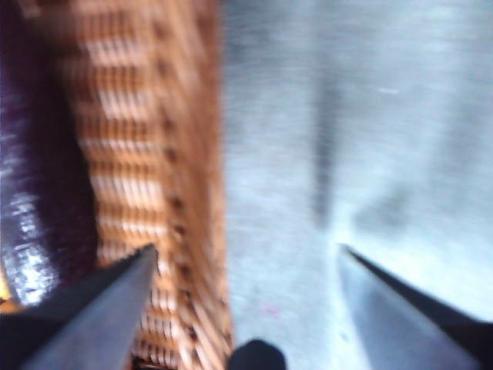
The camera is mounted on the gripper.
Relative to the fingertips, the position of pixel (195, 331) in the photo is lower.
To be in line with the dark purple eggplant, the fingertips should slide 8.3 cm left.
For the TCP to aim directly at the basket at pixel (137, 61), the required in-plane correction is 4.3 cm left and 6.8 cm up.
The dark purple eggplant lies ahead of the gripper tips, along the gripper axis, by 0.9 cm.
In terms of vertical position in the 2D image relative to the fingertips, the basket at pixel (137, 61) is further up.
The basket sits 13.1 cm from the camera.
